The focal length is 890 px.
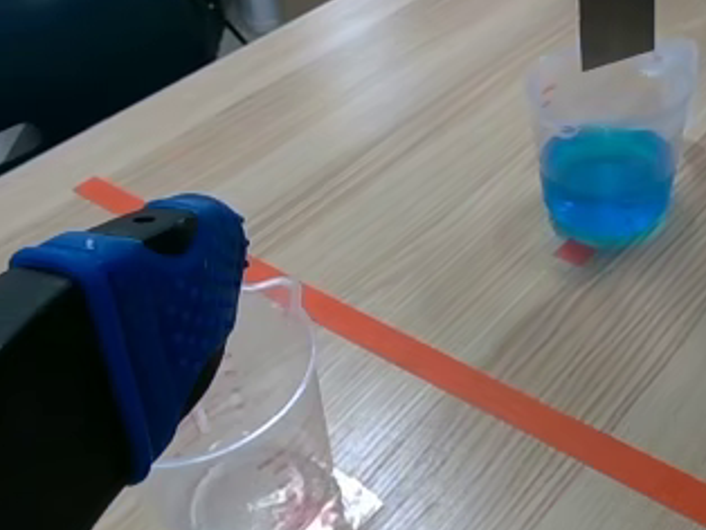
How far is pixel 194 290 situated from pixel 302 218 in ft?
1.494

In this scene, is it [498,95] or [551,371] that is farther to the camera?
[498,95]

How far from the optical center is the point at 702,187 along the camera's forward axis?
0.525 metres

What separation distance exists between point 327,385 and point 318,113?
0.281 meters

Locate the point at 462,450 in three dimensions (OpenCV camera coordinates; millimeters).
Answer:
(50, 85, 403)

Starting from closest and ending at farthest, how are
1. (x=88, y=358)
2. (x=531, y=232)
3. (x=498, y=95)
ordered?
(x=88, y=358) < (x=531, y=232) < (x=498, y=95)

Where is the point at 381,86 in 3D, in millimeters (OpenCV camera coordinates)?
(23, -139, 688)

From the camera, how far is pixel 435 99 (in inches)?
25.98

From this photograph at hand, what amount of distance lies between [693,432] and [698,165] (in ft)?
0.733

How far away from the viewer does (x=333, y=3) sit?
2.728ft

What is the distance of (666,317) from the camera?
0.443 metres

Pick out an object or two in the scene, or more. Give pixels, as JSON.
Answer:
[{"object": "beaker", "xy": [608, 158]}]

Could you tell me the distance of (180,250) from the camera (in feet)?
0.358

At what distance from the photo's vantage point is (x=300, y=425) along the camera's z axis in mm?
333

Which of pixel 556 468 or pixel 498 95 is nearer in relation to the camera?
pixel 556 468

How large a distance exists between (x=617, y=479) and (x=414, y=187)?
0.258 meters

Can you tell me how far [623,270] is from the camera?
0.477 meters

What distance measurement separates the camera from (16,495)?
0.286 ft
